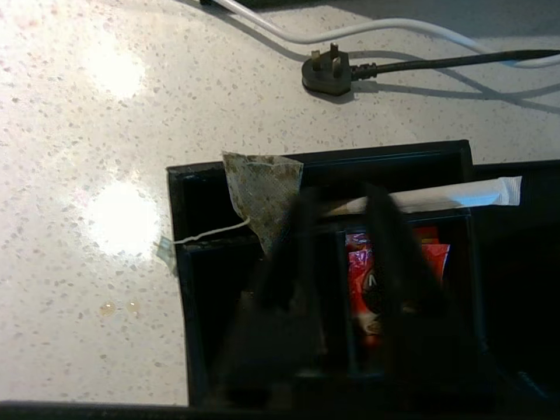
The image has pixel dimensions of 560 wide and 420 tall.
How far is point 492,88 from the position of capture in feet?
1.02

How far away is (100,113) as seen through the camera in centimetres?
27.6

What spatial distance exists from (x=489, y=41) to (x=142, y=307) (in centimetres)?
35.2

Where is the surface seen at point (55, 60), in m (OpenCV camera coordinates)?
(-0.160, -0.107, 0.284)

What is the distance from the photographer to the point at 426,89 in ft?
1.00

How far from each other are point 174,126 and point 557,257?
0.27m

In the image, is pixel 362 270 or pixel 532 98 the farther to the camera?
pixel 532 98

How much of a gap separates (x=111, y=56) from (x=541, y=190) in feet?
1.15

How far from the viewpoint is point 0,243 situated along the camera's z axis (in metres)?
0.25

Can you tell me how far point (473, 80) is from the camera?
1.021ft

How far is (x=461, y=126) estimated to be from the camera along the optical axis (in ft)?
0.99

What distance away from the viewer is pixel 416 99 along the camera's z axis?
0.996ft

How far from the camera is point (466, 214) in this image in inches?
7.82

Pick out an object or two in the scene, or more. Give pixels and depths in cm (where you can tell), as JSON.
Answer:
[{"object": "black compartment tray", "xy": [188, 303]}, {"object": "white paper stick", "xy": [461, 193], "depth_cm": 19.1}, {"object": "tea bag", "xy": [261, 189], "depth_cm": 16.3}, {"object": "red packet", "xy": [365, 280]}]

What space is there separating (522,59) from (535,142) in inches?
2.83

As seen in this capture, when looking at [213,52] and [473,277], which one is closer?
[473,277]

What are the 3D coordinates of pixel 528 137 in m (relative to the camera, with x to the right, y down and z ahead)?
(0.214, -0.062, 0.306)
